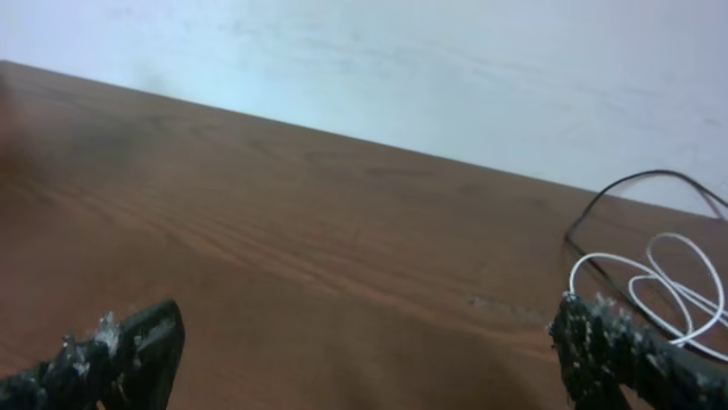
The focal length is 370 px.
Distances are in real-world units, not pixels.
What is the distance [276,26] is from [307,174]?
260 mm

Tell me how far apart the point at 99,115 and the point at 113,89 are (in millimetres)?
142

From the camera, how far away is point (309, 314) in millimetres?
313

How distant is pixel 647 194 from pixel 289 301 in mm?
547

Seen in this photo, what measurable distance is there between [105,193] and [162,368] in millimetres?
429

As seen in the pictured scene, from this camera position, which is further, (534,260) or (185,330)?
(534,260)

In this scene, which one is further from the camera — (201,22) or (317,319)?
(201,22)

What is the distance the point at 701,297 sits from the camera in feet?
1.24

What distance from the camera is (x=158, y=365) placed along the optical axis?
0.283 ft

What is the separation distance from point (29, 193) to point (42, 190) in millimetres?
12

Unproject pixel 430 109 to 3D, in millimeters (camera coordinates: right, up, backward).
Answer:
(110, 147, -581)

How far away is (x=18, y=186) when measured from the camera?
42.4cm

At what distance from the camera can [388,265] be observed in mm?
375

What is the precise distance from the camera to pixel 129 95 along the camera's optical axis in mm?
705

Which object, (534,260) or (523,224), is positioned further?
(523,224)

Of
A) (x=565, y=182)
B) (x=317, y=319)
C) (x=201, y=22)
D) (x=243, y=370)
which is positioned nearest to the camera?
(x=243, y=370)

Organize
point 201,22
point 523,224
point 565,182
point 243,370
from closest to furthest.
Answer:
point 243,370 → point 523,224 → point 565,182 → point 201,22

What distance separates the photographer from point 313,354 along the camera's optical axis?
0.28 meters

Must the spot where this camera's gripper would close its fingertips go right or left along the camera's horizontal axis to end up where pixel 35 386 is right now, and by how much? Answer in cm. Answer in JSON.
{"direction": "left", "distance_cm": 5.4}

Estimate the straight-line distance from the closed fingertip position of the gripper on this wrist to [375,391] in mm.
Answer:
195

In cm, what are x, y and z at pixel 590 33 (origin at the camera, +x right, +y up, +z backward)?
(29.8, 21.9, -47.3)

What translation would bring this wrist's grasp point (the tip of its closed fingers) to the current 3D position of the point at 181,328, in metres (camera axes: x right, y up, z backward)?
(-0.047, 0.002, -0.003)

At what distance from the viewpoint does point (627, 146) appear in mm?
523

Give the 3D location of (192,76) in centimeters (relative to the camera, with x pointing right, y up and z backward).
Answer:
(-30.9, 23.3, -67.7)

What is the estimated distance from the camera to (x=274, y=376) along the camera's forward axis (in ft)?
0.87

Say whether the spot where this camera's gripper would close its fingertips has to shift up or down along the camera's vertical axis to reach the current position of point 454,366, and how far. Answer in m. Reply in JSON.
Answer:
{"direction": "down", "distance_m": 0.092}

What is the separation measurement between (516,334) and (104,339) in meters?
0.32
